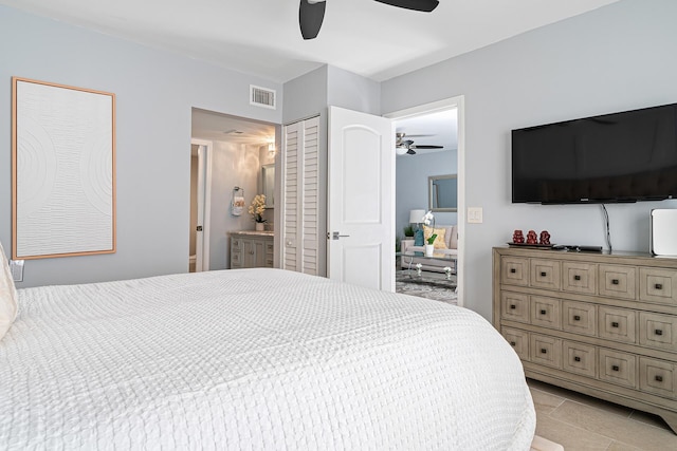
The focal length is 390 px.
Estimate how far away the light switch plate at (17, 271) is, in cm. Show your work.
Endpoints: (17, 259), (17, 282)
Physical size: about 15.7 cm
Apparent size = 282 - 259 = 23 px
Distance from the camera = focal length * physical size / apparent size = 390 * 15.7 / 23 = 266.2 cm
